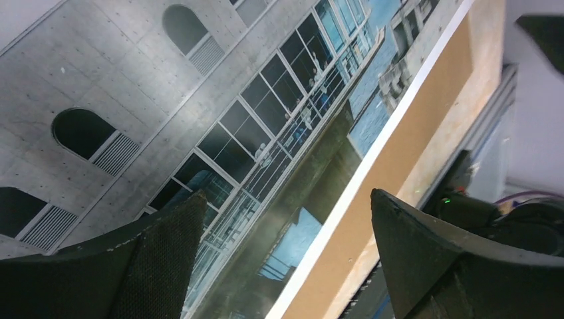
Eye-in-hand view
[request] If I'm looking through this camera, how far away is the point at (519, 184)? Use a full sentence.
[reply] The distance between the lens and the point at (519, 184) is 64.9cm.
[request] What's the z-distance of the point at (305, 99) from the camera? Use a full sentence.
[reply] The point at (305, 99) appears at a camera distance of 18.8cm.
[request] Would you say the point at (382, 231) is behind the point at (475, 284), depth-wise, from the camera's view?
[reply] Yes.
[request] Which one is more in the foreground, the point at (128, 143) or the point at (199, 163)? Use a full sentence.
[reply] Comparing the point at (128, 143) with the point at (199, 163), the nearer to the camera is the point at (128, 143).
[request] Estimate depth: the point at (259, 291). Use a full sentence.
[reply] The point at (259, 291) sits 20.2cm from the camera.
